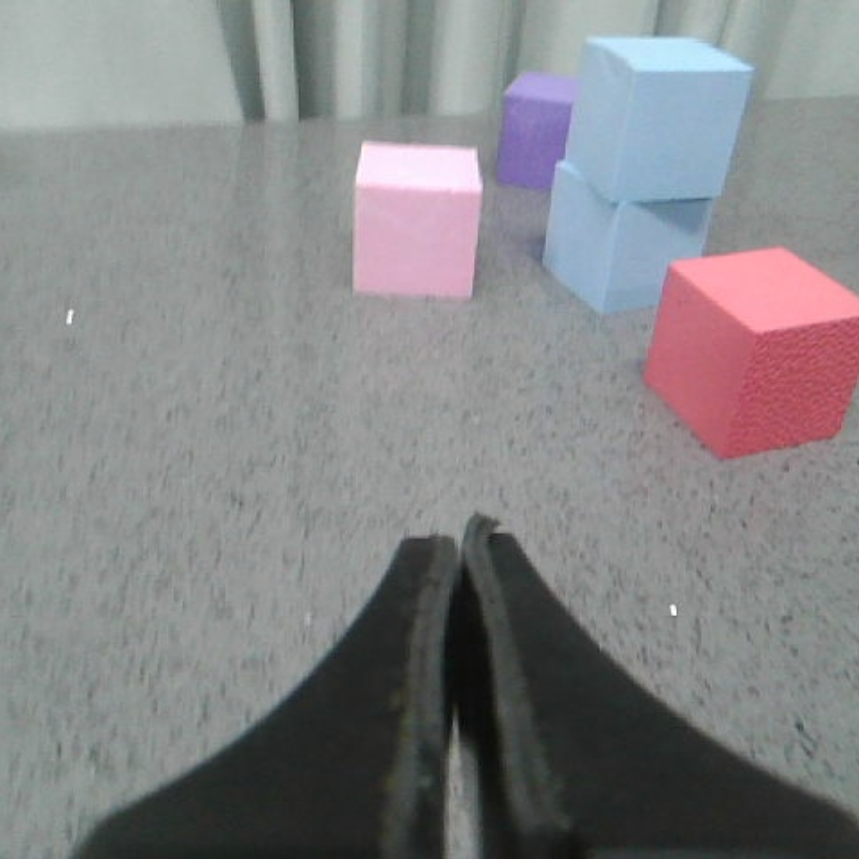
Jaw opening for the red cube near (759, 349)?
0.083 metres

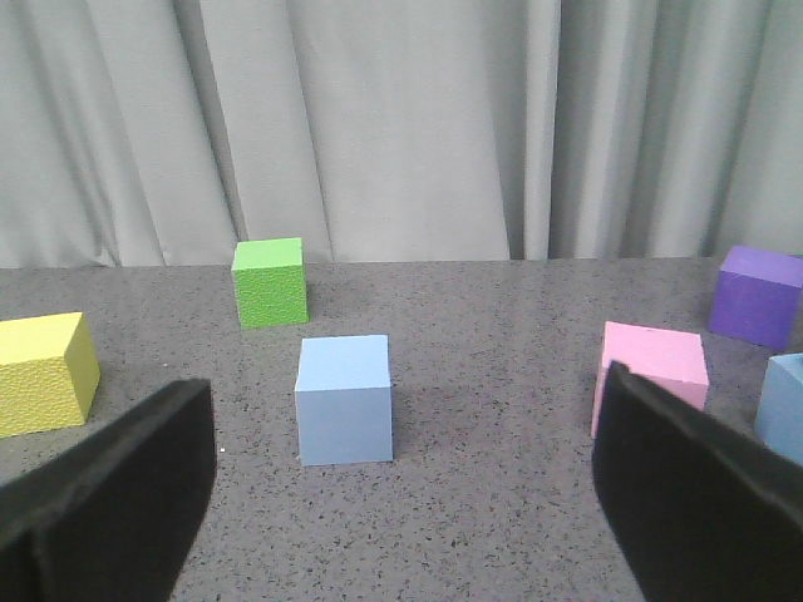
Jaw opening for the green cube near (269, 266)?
0.059 metres

